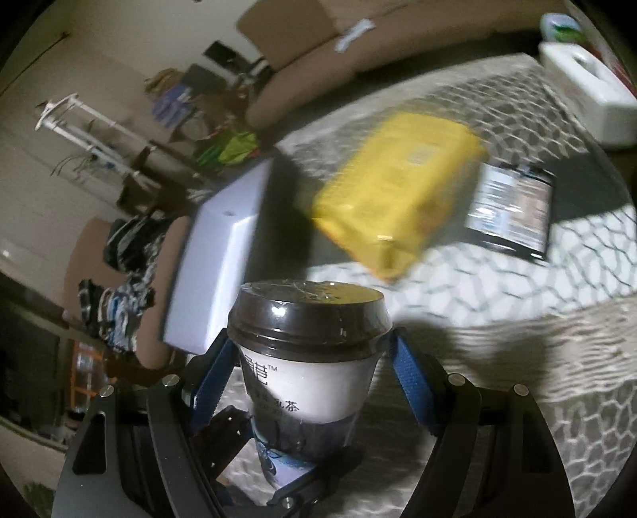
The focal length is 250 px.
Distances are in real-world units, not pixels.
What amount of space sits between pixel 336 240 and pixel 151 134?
2.01 meters

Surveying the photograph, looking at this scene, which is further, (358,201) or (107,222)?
(107,222)

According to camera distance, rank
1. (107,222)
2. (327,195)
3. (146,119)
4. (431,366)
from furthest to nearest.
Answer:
(146,119)
(107,222)
(327,195)
(431,366)

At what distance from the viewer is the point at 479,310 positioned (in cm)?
20.4

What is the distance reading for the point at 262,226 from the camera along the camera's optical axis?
1.039ft

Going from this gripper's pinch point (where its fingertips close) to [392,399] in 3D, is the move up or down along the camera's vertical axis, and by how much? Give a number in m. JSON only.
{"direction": "down", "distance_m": 0.109}

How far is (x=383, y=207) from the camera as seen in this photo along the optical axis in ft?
0.81

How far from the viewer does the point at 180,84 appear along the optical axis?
129.5cm

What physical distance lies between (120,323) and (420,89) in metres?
1.29

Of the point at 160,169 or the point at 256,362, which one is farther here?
the point at 160,169

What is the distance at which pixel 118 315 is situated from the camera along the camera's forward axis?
31.69 inches

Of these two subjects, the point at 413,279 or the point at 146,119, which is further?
the point at 146,119

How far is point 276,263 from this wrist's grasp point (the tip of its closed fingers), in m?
0.21

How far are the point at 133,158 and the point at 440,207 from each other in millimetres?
1599

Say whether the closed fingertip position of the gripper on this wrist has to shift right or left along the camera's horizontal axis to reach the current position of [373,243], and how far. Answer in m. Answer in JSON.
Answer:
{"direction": "right", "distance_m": 0.061}

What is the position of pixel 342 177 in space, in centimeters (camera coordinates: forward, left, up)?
(30.7, -3.9, 11.4)

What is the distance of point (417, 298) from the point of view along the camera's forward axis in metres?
0.25

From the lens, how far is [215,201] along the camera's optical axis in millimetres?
515

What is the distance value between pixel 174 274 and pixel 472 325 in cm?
53.4

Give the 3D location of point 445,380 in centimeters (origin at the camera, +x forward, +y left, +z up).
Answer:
(7.5, -5.0, -4.4)

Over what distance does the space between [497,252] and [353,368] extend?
0.728 ft

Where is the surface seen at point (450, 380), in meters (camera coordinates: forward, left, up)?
(0.074, -0.052, -0.044)

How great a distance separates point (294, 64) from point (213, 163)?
3.121 ft

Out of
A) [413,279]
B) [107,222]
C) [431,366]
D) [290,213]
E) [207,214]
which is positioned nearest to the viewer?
[431,366]

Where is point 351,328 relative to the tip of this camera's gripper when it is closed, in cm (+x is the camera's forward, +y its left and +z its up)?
(-3.8, -1.4, 1.2)

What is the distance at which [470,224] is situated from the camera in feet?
0.75

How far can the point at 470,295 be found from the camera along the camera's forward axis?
0.708 ft
